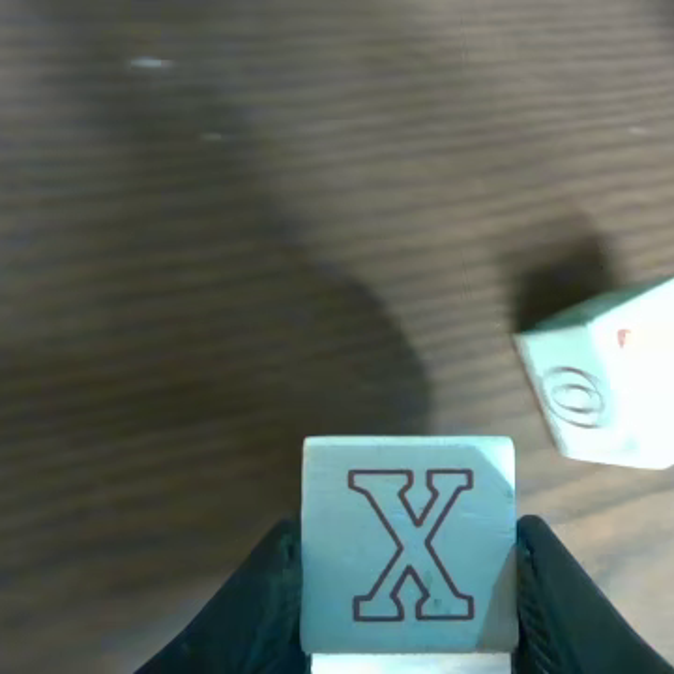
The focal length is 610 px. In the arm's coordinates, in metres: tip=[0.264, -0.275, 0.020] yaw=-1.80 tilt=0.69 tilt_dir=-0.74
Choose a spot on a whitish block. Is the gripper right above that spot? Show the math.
Whitish block: at (407, 497)
Going straight down, the gripper lands at: (399, 553)
Error right in the image: about -0.003 m
Error up in the image: about 0.010 m
Image right, in the arm's axes = (cos(yaw), sin(yaw)) = (cos(-1.80), sin(-1.80)) = (-0.227, -0.974)
Image up, in the arm's axes = (-sin(yaw), cos(yaw)) = (0.974, -0.227)
Move = error right * image right + error up * image up = -0.003 * (-0.227, -0.974) + 0.010 * (0.974, -0.227) = (0.010, 0.001) m
Target = tip + move = (0.264, -0.275) + (0.010, 0.001) = (0.274, -0.274) m
Length of the move = sqrt(0.010^2 + 0.001^2) = 0.010 m
Lined up (within 0.02 m)? 0.010 < 0.02, so yes
